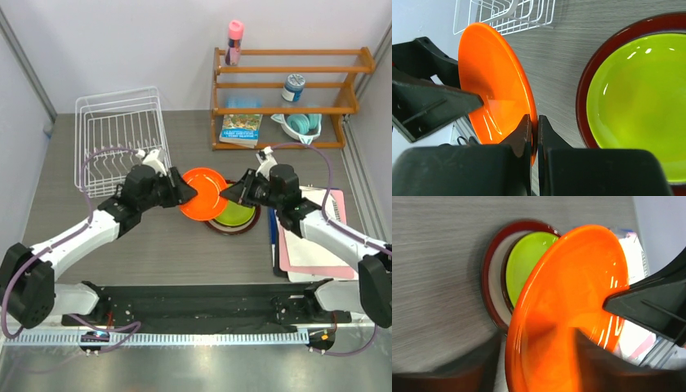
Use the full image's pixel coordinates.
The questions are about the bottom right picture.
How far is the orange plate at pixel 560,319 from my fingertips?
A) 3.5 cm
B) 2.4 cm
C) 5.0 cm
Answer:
B)
